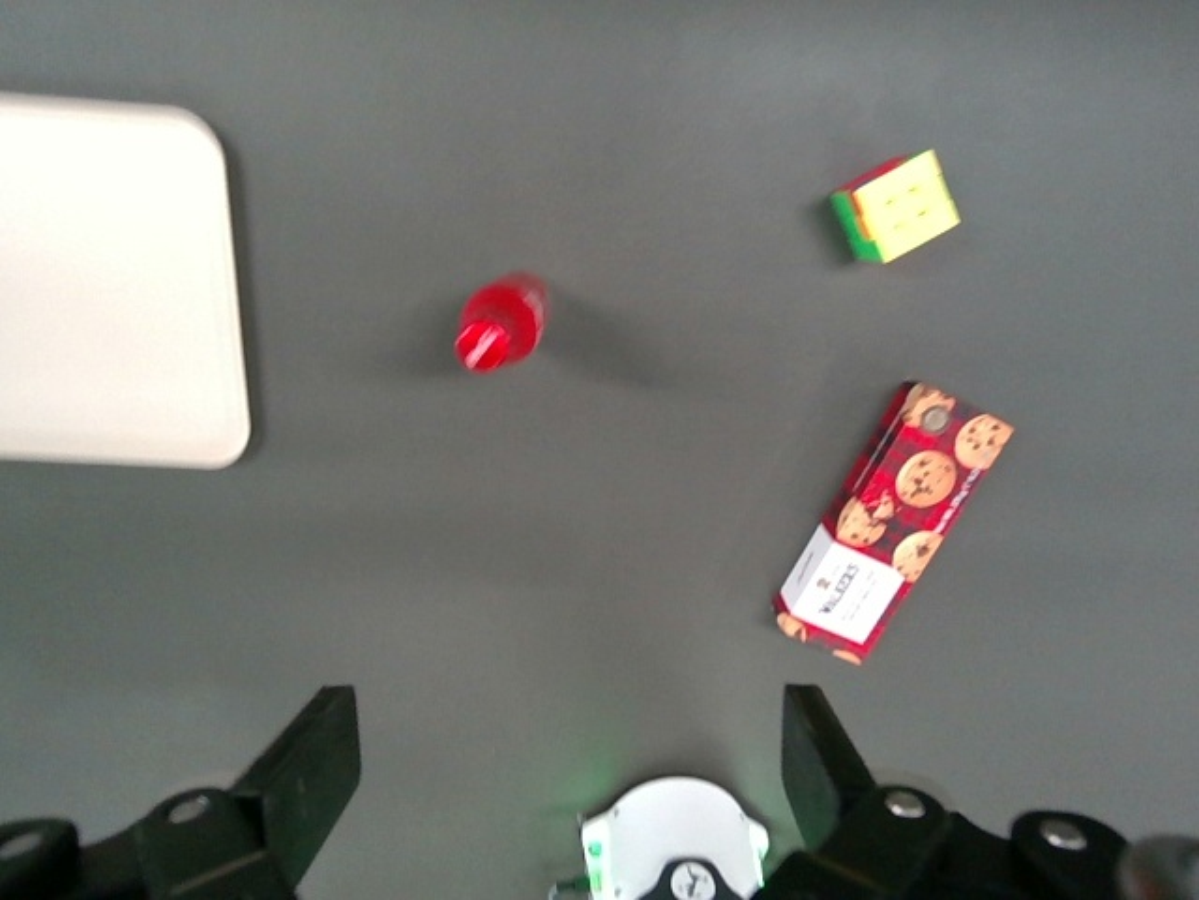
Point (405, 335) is 0.0 centimeters above the work surface.
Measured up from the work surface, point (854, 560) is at 3.8 centimeters.
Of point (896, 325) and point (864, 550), point (896, 325) is lower.
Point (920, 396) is 3.2 centimeters above the work surface.
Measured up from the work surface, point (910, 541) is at 3.8 centimeters.
